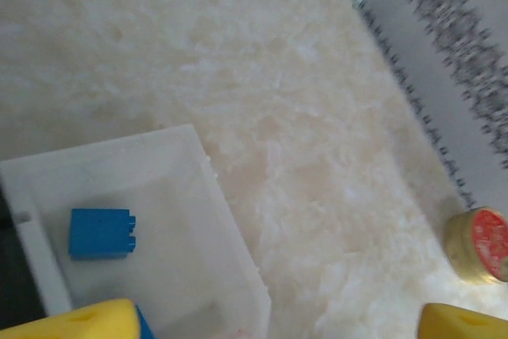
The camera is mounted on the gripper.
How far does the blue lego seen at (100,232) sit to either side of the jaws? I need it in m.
left by 0.13
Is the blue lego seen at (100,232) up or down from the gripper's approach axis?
down
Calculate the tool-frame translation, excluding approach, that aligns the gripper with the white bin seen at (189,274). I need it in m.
left by 0.07 / down by 0.12
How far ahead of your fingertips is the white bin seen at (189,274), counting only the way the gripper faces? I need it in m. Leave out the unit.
0.16
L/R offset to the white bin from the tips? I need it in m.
left by 0.07
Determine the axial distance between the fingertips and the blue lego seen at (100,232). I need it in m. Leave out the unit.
0.14
